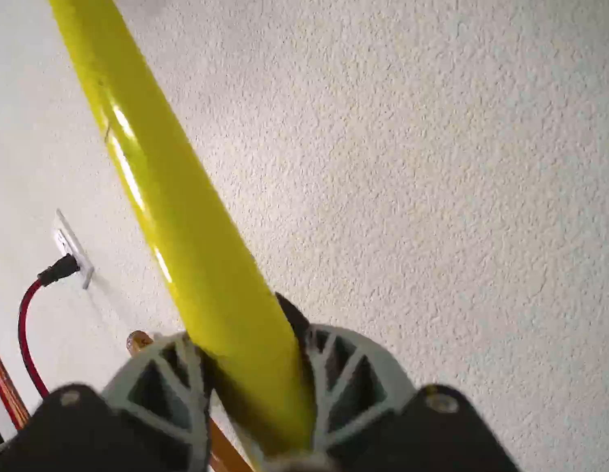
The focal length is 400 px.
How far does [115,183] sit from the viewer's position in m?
0.428

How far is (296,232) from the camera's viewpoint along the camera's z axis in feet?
0.998

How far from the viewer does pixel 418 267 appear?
0.258 m

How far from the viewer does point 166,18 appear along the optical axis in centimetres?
30.9

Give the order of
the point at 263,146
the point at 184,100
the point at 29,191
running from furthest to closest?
the point at 29,191 → the point at 184,100 → the point at 263,146

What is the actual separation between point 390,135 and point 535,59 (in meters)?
0.086

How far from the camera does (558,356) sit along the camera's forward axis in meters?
0.225

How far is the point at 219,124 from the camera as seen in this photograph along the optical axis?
31.3 cm

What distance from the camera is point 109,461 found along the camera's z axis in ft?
0.200

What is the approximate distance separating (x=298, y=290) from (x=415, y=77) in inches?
7.08

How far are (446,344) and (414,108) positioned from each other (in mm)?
151

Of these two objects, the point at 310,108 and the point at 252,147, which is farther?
the point at 252,147

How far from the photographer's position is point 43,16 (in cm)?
42.3

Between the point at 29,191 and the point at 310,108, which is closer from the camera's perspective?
the point at 310,108

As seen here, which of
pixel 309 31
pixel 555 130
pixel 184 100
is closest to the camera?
pixel 555 130

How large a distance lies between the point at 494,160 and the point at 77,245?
54.2 cm

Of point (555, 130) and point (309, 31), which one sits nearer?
point (555, 130)

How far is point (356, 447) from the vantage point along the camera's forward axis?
73 mm

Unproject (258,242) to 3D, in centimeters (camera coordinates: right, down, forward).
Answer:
(-3.7, 0.6, 33.0)

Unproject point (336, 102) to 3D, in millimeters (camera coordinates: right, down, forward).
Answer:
(22, -85, 253)

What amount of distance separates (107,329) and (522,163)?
579 mm

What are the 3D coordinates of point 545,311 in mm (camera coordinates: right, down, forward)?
(136, 43, 223)

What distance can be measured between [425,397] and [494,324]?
18.6cm
